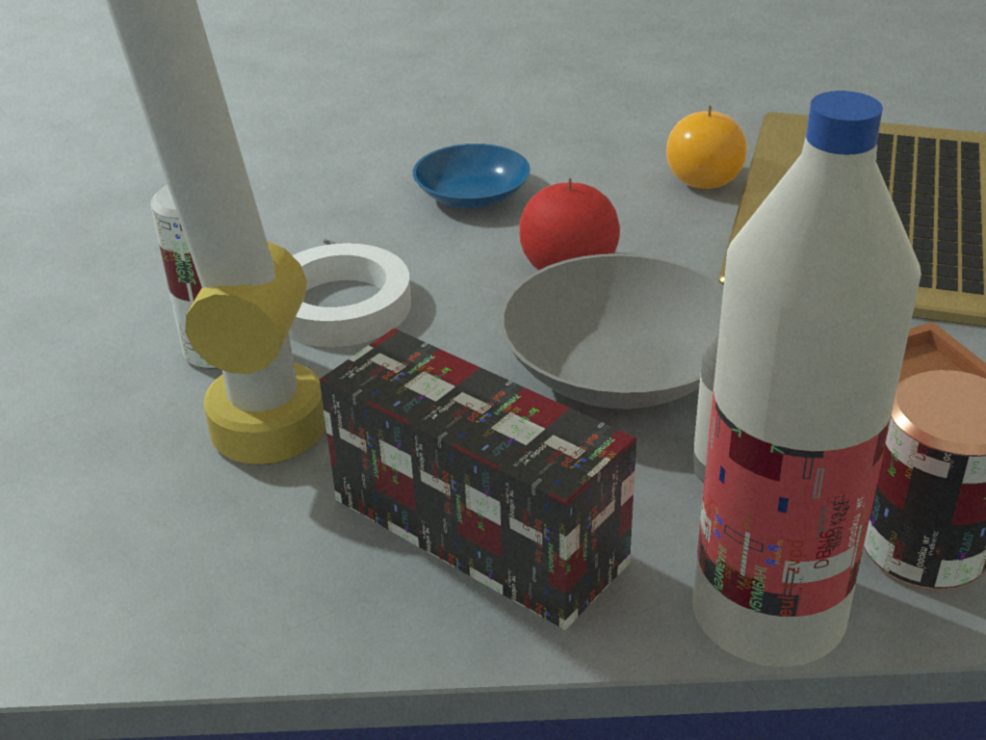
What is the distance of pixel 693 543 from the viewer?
75.8 cm

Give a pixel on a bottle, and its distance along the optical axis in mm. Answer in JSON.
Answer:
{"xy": [803, 394], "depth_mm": 569}

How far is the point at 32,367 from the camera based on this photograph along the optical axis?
3.032ft

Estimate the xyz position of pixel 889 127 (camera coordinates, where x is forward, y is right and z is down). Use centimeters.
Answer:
(117.9, 37.7, -23.0)

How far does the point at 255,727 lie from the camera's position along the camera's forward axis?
0.686 meters

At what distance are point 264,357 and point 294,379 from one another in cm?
5.3

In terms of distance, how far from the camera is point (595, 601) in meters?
0.722

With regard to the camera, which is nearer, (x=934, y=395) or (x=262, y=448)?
(x=934, y=395)

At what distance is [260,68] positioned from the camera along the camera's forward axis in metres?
1.363

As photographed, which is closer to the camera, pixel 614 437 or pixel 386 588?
pixel 614 437

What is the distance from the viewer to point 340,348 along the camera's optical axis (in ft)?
3.062

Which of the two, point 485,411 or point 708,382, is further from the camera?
point 708,382

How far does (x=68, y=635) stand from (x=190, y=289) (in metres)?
0.264

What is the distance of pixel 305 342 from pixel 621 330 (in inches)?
9.40

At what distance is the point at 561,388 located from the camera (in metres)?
0.826

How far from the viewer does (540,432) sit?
2.271ft

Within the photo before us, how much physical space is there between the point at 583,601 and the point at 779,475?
0.529ft

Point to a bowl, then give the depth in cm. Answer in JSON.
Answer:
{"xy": [471, 174], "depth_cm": 114.0}

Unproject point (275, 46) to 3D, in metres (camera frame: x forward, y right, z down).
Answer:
(1.413, -0.248, -0.368)
